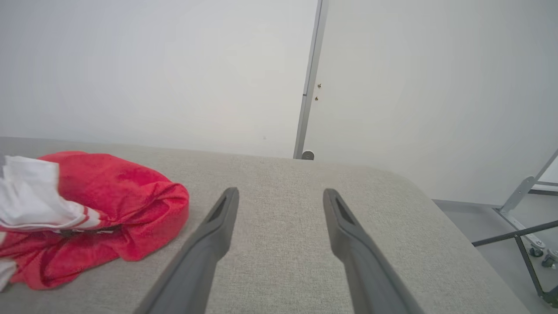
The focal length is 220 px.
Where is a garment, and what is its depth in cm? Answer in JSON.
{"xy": [109, 209], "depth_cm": 18.5}
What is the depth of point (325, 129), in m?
0.72
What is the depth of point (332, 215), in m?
0.09
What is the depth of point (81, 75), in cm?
54.2
